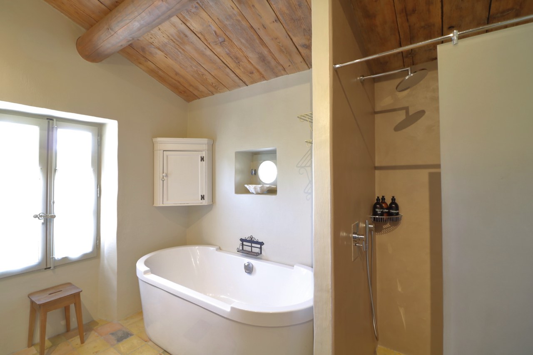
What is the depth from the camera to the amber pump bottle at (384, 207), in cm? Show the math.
Edge pixels: (383, 195), (387, 216)
Real size parallel to the image plane ≈ 17.6 cm
Size in the image = √((387 − 383)² + (216 − 195)²) = 21 px
Focal length ≈ 260 px
Depth = focal length × real size / size in the image = 260 × 17.6 / 21 = 217.9 cm
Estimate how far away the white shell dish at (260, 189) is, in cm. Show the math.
Edge pixels: (244, 186), (276, 186)
Real size parallel to the image plane ≈ 33.6 cm
Size in the image = 276 − 244 = 32 px
Depth = focal length × real size / size in the image = 260 × 33.6 / 32 = 273.0 cm
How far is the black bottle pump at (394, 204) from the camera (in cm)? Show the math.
Edge pixels: (392, 195), (394, 216)
Real size parallel to the image plane ≈ 16.9 cm
Size in the image = √((394 − 392)² + (216 − 195)²) = 21 px
Depth = focal length × real size / size in the image = 260 × 16.9 / 21 = 209.2 cm
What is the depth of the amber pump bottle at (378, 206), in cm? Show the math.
Edge pixels: (378, 196), (376, 216)
Real size parallel to the image plane ≈ 17.0 cm
Size in the image = √((378 − 376)² + (216 − 196)²) = 20 px
Depth = focal length × real size / size in the image = 260 × 17.0 / 20 = 221.0 cm
